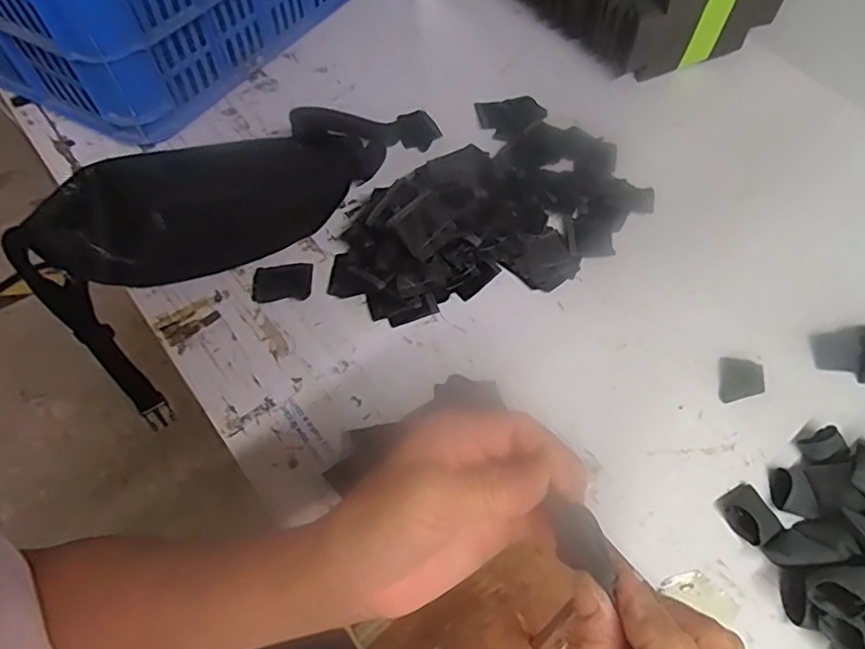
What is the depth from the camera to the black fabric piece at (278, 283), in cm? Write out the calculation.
Edges: (252, 284), (312, 280)
Real size parallel to the image plane ≈ 5.8 cm
Size in pixels = √((312 - 252)² + (284 - 280)²) = 60 px
Focal length ≈ 570 px
Distance = focal length × real size / size in pixels = 570 × 5.8 / 60 = 55.1 cm
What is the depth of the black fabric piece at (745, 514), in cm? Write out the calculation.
Edges: (729, 490), (769, 540)
Real size parallel to the image plane ≈ 5.2 cm
Size in pixels = √((769 - 729)² + (540 - 490)²) = 64 px
Distance = focal length × real size / size in pixels = 570 × 5.2 / 64 = 46.3 cm
